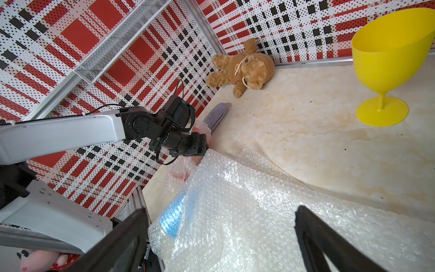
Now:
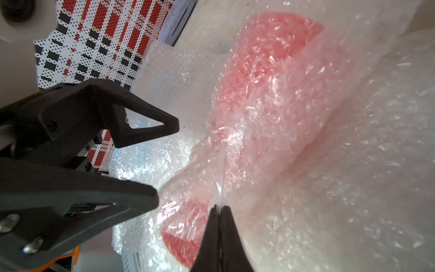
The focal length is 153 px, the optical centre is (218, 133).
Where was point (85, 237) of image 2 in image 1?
moved
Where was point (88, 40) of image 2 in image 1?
hidden
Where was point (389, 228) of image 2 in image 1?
out of view
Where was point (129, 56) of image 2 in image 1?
hidden
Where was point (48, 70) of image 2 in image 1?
hidden
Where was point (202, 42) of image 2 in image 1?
[233, 143]
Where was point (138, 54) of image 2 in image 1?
hidden
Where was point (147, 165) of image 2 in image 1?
[196, 233]
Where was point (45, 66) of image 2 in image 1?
hidden
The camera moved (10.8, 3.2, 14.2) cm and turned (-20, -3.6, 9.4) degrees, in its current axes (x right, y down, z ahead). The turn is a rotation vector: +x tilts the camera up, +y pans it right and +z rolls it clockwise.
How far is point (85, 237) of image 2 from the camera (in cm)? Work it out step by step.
In image 1: it moved, so can't triangulate
Depth by eye: about 9.3 cm
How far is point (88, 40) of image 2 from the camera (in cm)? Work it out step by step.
In image 1: hidden, so can't triangulate
Depth by eye: about 49.2 cm
